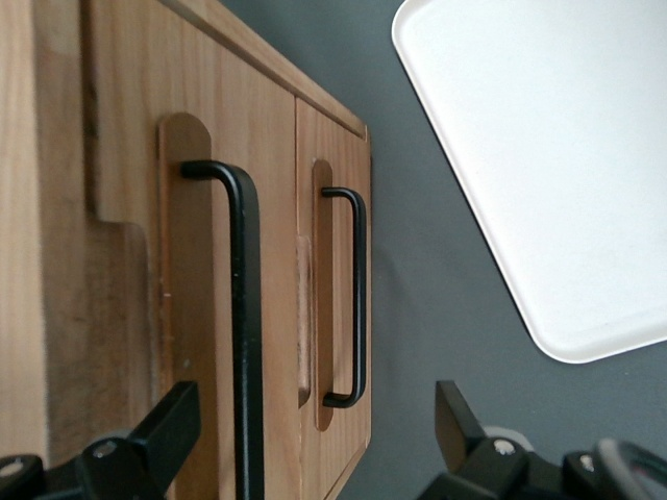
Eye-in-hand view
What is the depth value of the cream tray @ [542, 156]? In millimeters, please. 361 millimeters, roughly.
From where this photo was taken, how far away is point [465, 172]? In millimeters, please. Roughly 386 millimeters from the viewpoint.
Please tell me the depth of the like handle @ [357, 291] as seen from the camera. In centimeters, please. It's roughly 30.0 centimeters from the lens.
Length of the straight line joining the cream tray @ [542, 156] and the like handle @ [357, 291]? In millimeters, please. Somewhere around 214 millimeters.
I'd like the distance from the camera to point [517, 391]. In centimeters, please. 38.2 centimeters from the camera.
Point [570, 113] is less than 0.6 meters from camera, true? Yes
